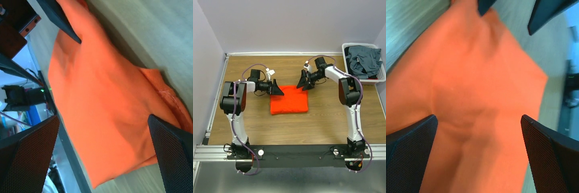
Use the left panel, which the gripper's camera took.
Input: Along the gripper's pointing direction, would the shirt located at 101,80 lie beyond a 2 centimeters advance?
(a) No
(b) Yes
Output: (b) Yes
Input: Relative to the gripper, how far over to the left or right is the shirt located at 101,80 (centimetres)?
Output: Left: 0.4 centimeters.
